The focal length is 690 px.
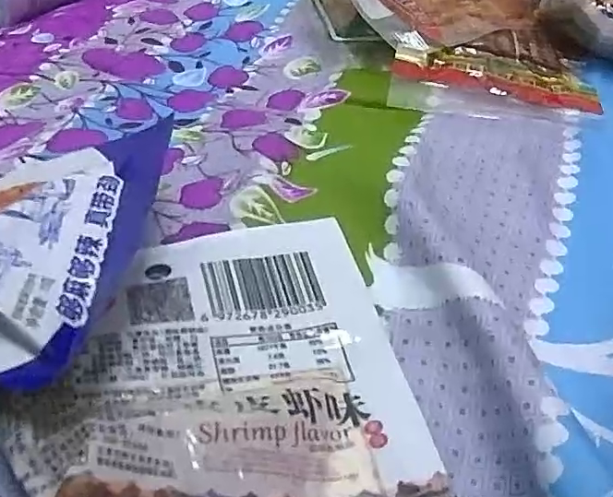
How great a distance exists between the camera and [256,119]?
28.3 centimetres

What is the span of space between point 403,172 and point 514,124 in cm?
6.8

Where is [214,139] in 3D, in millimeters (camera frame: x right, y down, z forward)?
(-36, -44, 271)

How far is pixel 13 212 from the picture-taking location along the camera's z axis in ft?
0.59

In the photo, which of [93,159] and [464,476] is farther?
[93,159]

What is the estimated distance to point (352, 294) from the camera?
0.662 feet

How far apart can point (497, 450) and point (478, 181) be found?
11.3 cm

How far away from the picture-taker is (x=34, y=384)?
0.469 feet

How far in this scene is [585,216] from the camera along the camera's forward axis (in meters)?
0.23

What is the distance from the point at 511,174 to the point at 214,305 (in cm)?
12.3

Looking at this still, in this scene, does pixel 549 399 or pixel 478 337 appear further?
pixel 478 337

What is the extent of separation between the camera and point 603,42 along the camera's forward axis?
1.019ft

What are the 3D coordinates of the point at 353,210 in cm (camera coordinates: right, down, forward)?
(1.5, -1.3, 22.8)

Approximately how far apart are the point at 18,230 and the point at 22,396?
0.04 m

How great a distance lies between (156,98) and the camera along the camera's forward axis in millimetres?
304

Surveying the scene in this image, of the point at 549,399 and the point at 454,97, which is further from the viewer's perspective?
the point at 454,97

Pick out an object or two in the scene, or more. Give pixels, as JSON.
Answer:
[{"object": "clear shrimp-flavour packet", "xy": [247, 482]}]

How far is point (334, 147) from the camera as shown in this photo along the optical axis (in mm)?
259
